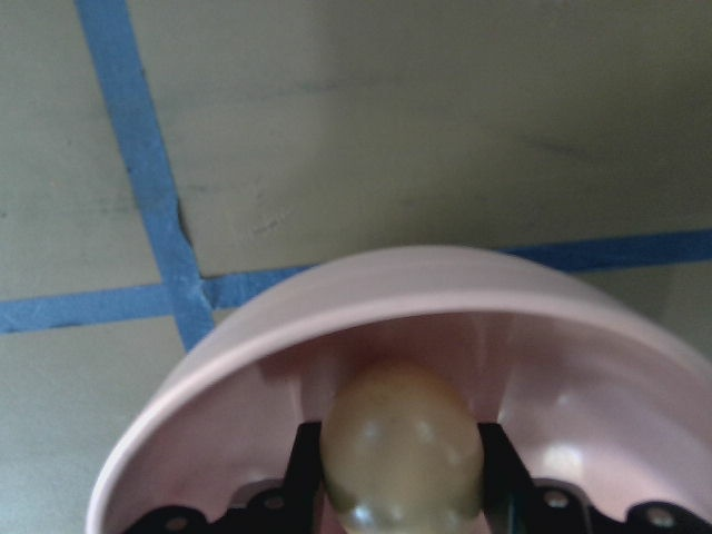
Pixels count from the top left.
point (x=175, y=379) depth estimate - 3.4 inches
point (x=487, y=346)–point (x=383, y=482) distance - 1.8 inches
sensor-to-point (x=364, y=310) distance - 3.1 inches
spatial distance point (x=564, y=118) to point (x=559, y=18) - 0.9 inches
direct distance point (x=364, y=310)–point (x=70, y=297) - 3.7 inches
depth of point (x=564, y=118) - 4.7 inches
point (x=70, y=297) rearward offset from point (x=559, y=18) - 0.9 inches
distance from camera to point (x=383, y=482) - 4.8 inches
